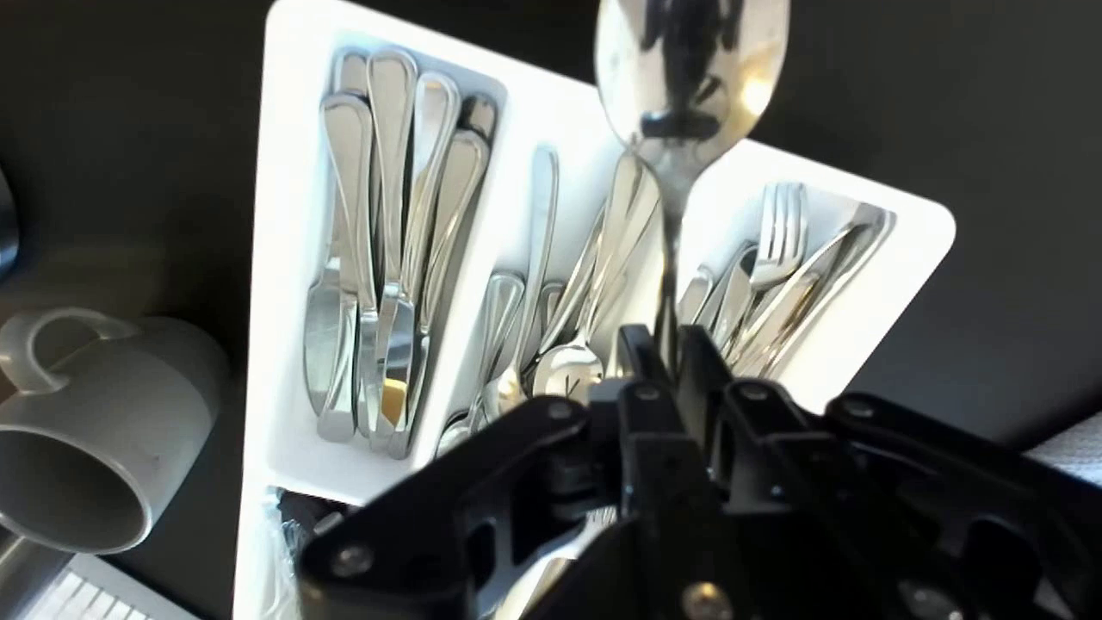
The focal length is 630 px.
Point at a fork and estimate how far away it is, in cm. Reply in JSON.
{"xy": [783, 227], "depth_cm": 30.6}
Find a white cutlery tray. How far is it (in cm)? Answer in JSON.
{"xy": [280, 259], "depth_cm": 29.9}
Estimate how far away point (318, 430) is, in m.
0.40
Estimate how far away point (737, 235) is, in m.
0.32
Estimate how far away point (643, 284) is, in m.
0.33
